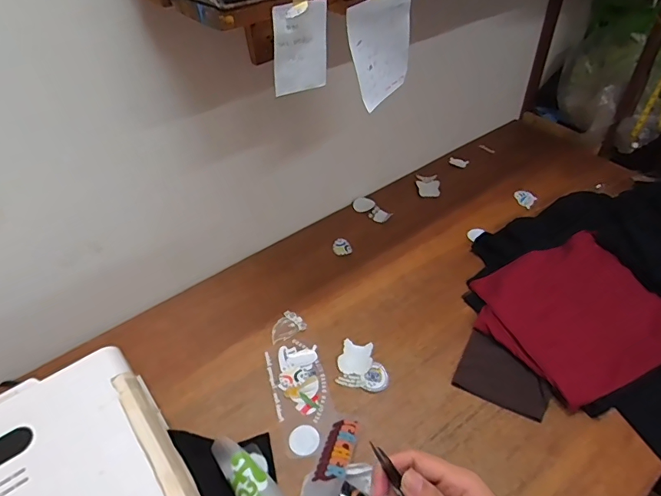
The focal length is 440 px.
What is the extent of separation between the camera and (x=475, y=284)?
1.025 meters

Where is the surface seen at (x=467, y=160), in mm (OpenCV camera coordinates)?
(439, -278, 1397)

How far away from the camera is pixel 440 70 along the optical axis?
4.499 ft

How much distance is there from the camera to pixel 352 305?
3.343ft

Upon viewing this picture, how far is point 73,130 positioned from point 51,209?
0.169 m

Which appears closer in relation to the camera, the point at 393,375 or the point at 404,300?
the point at 393,375

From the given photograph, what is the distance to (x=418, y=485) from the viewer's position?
30.1 centimetres

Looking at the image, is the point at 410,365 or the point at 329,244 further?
the point at 329,244

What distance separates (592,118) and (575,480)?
1122 millimetres

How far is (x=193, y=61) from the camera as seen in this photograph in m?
0.837

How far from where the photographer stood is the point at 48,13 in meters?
0.716

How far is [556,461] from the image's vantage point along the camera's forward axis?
758 millimetres

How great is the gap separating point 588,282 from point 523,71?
0.779m

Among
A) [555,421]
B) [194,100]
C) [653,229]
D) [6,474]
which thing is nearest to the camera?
[6,474]

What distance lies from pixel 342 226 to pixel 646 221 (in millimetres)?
731

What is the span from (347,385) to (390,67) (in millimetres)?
585

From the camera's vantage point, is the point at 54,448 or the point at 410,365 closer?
the point at 54,448

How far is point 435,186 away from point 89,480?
1.072m

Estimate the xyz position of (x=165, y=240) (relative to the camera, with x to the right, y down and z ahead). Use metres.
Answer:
(-0.372, -0.016, 1.011)

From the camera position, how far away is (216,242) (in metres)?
1.074

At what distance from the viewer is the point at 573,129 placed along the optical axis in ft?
4.766

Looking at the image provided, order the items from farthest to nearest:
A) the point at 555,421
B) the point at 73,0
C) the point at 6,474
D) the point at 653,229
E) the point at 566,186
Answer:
1. the point at 566,186
2. the point at 653,229
3. the point at 555,421
4. the point at 73,0
5. the point at 6,474

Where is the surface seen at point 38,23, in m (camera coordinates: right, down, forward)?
(-0.469, -0.361, 0.725)
